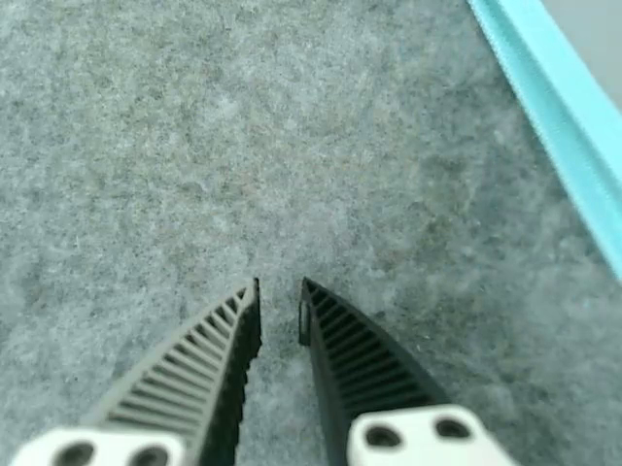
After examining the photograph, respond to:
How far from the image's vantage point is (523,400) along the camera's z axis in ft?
0.454

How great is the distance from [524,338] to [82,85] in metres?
0.183

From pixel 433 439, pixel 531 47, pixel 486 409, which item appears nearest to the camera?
pixel 433 439

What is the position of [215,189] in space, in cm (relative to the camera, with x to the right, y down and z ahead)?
(-3.4, -1.6, 15.8)

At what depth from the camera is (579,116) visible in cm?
15.3

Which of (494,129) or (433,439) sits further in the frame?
(494,129)

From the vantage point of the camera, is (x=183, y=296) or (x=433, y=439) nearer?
(x=433, y=439)

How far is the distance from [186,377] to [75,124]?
0.119m

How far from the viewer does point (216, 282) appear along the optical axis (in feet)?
0.491

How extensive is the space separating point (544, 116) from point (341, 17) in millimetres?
86

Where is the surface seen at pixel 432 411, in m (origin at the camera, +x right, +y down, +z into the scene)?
(0.022, 0.031, 0.077)

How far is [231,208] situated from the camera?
156mm

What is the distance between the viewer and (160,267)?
151 mm

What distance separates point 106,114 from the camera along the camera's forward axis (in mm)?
165

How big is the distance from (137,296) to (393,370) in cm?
9.4

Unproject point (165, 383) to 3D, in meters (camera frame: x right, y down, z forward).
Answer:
(-0.029, 0.030, 0.088)

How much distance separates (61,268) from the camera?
0.151 meters

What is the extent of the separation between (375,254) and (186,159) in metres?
0.077

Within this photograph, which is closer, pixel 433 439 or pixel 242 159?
pixel 433 439

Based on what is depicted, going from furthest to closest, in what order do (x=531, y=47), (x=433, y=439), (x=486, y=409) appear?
(x=531, y=47) → (x=486, y=409) → (x=433, y=439)

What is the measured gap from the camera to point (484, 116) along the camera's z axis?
16.5 cm

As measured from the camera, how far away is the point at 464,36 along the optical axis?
174 millimetres

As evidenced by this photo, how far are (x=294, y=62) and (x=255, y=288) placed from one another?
0.094 metres
